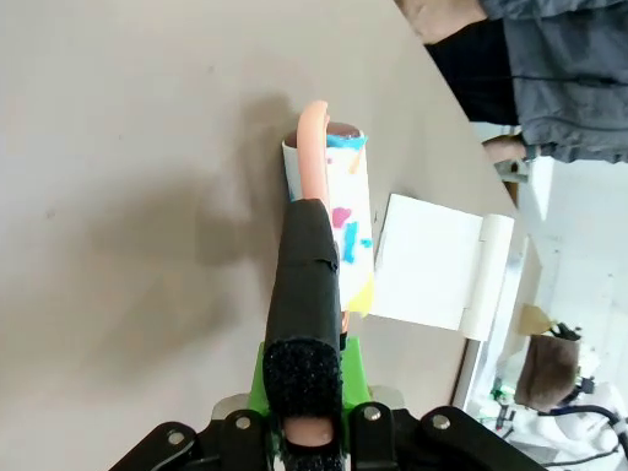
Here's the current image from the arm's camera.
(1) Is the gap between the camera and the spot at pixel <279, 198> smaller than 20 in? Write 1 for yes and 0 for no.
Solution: 1
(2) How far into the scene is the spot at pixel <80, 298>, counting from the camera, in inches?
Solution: Close to 6.1 in.
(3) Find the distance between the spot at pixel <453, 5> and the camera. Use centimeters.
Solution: Approximately 51.0 cm.
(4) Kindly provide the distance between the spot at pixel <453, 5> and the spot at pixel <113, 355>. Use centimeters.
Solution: Just about 55.8 cm.
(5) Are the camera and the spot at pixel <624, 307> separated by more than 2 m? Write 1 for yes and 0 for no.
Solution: 1
